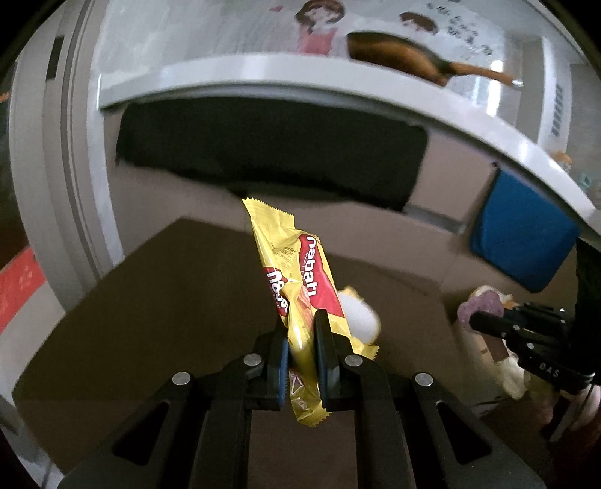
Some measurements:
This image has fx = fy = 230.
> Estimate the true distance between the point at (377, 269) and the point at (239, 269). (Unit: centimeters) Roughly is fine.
25 cm.
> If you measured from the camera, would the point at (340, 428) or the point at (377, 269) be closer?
The point at (340, 428).
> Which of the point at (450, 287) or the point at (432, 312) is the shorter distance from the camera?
The point at (432, 312).
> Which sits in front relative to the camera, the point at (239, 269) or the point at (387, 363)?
The point at (387, 363).
